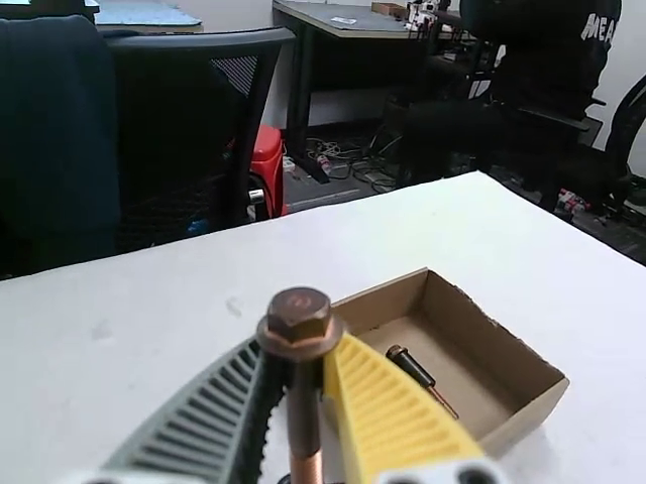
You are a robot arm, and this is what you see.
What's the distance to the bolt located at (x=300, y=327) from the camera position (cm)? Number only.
10.8
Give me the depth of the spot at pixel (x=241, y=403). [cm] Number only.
9.2
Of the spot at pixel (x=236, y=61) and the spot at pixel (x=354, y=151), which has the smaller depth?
spot at pixel (x=236, y=61)
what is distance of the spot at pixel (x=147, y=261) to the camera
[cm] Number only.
44.2
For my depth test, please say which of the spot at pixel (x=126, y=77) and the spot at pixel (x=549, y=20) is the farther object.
spot at pixel (x=549, y=20)
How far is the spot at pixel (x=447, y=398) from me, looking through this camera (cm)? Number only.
35.2
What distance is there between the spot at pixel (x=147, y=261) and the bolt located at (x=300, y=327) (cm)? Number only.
37.2
